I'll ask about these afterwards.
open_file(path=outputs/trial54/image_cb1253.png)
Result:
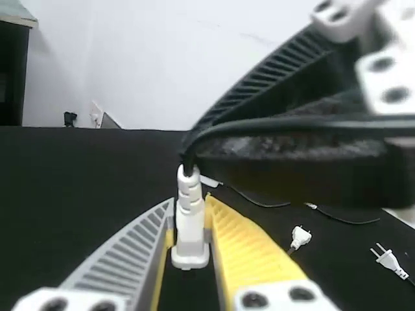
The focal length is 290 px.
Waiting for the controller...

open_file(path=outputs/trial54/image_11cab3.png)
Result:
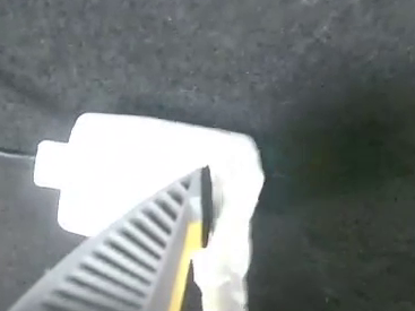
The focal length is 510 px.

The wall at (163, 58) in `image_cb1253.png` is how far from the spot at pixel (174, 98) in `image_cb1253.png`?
That's roughly 12.2 cm.
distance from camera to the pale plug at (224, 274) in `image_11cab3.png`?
11.7 cm.
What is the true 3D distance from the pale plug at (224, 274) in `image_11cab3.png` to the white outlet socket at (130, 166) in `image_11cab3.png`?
About 3.7 cm, straight-line.
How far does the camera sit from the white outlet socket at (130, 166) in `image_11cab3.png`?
I'd say 13.3 cm.
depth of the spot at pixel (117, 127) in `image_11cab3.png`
Estimated at 13.8 cm.
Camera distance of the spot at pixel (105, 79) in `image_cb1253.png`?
Roughly 104.0 cm from the viewpoint.
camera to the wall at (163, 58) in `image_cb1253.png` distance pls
The depth is 86.1 cm.
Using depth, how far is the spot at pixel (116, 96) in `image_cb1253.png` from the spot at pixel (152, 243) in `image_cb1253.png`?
~98.1 cm
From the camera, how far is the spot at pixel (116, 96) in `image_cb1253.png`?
I'd say 101.4 cm.
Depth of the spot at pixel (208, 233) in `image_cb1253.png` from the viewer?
Somewhere near 11.8 cm.
